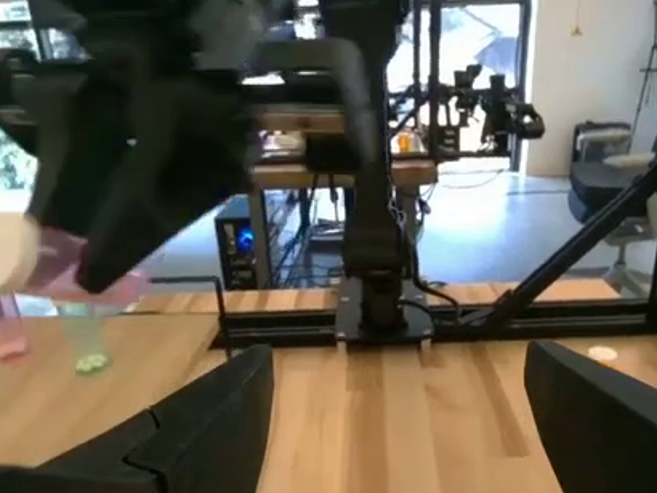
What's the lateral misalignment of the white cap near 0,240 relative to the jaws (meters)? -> left by 0.124 m
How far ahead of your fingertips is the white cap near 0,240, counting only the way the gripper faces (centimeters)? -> about 6.4 cm
